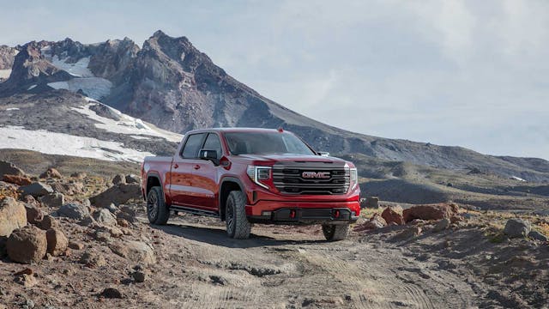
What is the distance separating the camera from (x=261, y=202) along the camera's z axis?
11.4 m

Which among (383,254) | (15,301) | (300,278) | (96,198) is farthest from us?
(96,198)

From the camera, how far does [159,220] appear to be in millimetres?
14461

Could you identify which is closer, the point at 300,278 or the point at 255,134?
the point at 300,278

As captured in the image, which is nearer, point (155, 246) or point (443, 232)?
point (155, 246)

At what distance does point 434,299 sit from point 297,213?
4.03 meters

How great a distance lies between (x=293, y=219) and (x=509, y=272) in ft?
12.2

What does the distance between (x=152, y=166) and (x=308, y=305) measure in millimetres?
8437

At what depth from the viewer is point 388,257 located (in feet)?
36.9

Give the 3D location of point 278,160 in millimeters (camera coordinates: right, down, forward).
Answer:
(67, 97, 11492)

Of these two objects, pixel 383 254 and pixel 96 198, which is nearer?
pixel 383 254

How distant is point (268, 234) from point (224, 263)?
4.46 m

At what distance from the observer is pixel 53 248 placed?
8.01 m

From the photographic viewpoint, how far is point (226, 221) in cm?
1240

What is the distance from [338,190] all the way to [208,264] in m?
3.20

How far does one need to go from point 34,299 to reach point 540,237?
8.08m

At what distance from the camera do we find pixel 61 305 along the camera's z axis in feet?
21.6

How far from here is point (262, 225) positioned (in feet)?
53.6

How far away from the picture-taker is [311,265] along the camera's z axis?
32.0ft

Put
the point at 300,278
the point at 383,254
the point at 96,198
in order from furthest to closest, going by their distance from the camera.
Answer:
1. the point at 96,198
2. the point at 383,254
3. the point at 300,278

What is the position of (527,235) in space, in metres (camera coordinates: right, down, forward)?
(4.34, 1.39, 11.34)

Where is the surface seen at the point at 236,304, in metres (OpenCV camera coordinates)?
(-0.41, 1.62, 7.19)

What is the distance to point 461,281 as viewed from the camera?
29.7 ft
